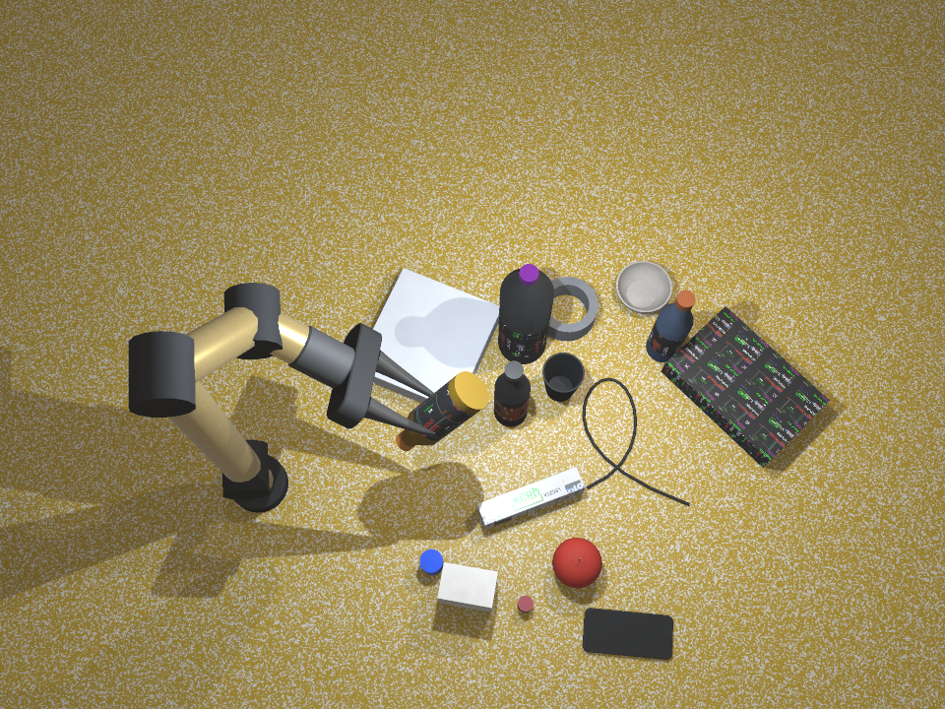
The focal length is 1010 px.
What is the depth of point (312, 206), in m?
1.947
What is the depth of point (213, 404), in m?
1.320
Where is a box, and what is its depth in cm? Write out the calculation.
Position in the image: (531, 497)
Edges: (481, 516), (581, 479)
Size in pixels = √((581 - 481)² + (516 - 479)²) = 107 px
Physical size ≈ 18.2 cm
Distance from the camera = focal length · physical size / size in pixels = 1010 · 18.2 / 107 = 171.8 cm
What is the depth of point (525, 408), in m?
1.720
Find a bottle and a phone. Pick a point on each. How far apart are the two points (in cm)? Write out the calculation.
Bottle: at (445, 410), depth ≈ 143.0 cm
Phone: at (628, 633), depth ≈ 167.0 cm
Difference in the image plane ≈ 48.3 cm
Depth difference = 167.0 - 143.0 = 24.0 cm
Distance = √(difference in the image plane² + depth difference²) = √(48.3² + 24.0²) = 53.9 cm
